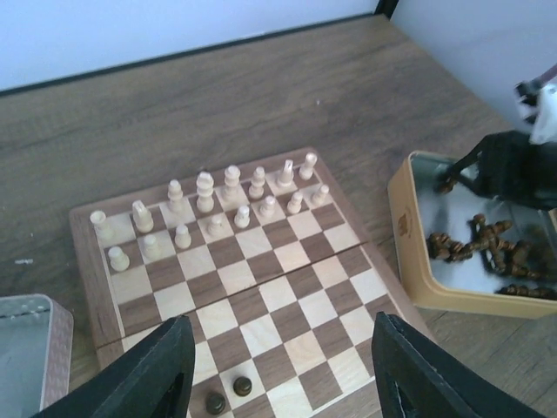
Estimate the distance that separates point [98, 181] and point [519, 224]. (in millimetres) ~543 mm.
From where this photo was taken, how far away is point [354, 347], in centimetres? ~32 cm.
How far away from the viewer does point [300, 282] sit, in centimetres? ~34 cm.
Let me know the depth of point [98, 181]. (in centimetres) ~39 cm.
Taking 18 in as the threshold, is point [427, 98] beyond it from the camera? Yes.
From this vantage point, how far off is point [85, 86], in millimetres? ~460 mm.
